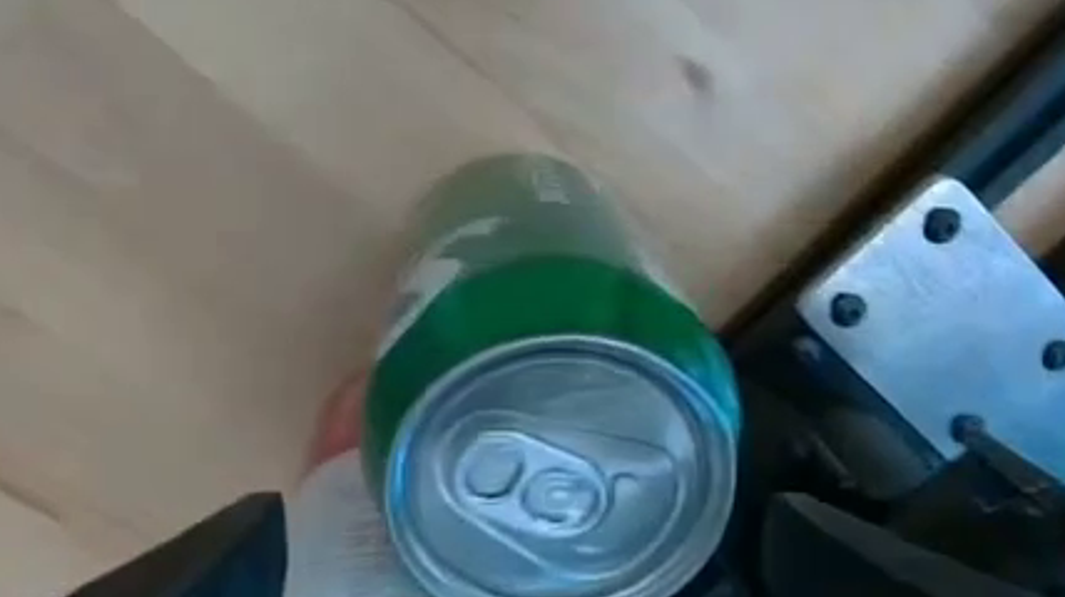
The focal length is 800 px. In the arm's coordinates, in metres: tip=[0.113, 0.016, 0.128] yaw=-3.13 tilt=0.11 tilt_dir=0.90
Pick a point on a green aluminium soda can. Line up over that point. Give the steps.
Green aluminium soda can: pixel (551, 396)
Going straight down, the gripper lands at: (538, 469)
Offset right in the picture ≈ 0.001 m
Offset up in the picture ≈ 0.012 m
Picture right, in the arm's axes = (cos(yaw), sin(yaw)) = (cos(-3.13), sin(-3.13)) = (-1.000, -0.012)
Picture up, in the arm's axes = (-sin(yaw), cos(yaw)) = (0.012, -1.000)
Move = offset right · picture right + offset up · picture up = 0.001 · (-1.000, -0.012) + 0.012 · (0.012, -1.000) = (-0.001, -0.012) m
Target = tip + move = (0.113, 0.016) + (-0.001, -0.012) = (0.112, 0.004) m
Length of the move = √((-0.001)² + (-0.012)²) = 0.012 m
Lined up to begin with (within 0.02 m)? 0.012 < 0.02, so yes
